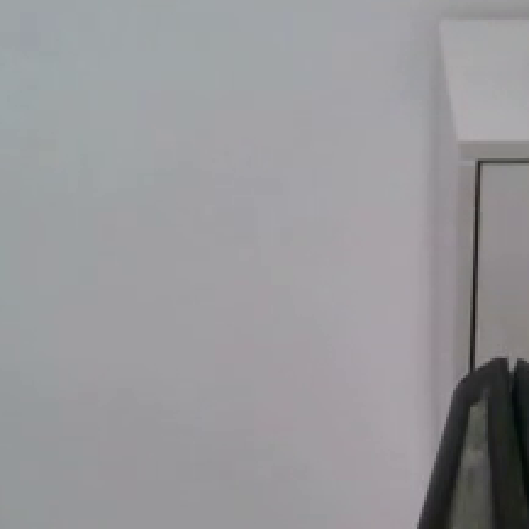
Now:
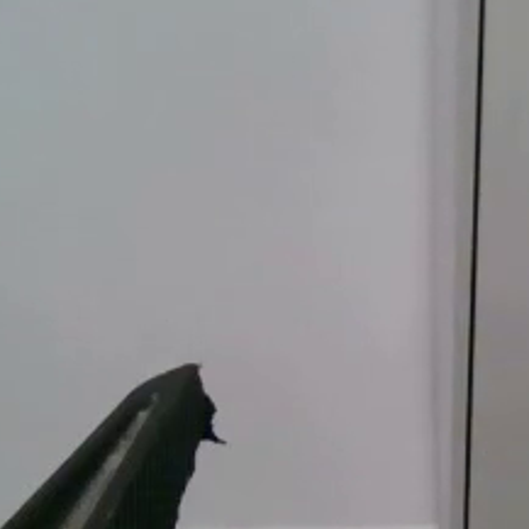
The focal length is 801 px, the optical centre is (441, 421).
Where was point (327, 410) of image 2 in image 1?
[336, 498]
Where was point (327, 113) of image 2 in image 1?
[339, 257]
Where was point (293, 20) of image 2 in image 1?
[310, 182]
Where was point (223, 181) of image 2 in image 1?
[245, 312]
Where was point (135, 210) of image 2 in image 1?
[166, 337]
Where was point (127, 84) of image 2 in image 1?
[161, 234]
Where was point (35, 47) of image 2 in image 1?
[80, 206]
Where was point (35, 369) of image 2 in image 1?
[72, 467]
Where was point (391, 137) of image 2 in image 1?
[396, 276]
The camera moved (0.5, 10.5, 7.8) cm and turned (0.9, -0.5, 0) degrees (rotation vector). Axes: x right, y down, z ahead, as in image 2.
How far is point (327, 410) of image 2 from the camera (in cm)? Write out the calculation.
Match in image 1: (336, 498)
Lens distortion: small
With the camera's turn undone = (336, 498) rotated by (-0.9, 0.5, 0) degrees = (343, 511)
Parallax in y = 511 - 410 = 101 px
Pixels from centre = 511 - 421 = 90 px
Depth = (focal length * move down - pixels from centre * move ahead) / parallax = (801 * 10.5 - 90 * 7.8) / 101 = (8410.5 - 702) / 101 = 7708.5 / 101 = 76.3 cm
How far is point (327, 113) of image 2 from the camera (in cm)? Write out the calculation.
Match in image 1: (339, 257)
Lens distortion: small
With the camera's turn undone = (339, 257) rotated by (-0.9, 0.5, 0) degrees = (346, 270)
Parallax in y = 270 - 113 = 157 px
Pixels from centre = 270 - 421 = -151 px
Depth = (focal length * move down - pixels from centre * move ahead) / parallax = (801 * 10.5 - (-151) * 7.8) / 157 = (8410.5 - (-1177.8)) / 157 = 9588.3 / 157 = 61.1 cm
